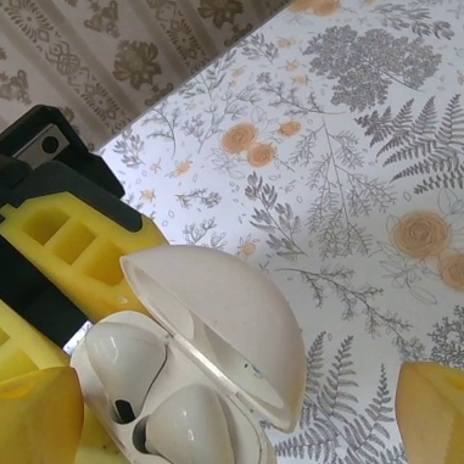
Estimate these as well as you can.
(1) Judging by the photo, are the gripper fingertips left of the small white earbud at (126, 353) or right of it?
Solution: right
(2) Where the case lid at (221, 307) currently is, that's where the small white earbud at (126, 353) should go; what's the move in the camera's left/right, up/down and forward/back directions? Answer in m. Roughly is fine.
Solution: right 0.02, then up 0.01, then back 0.01
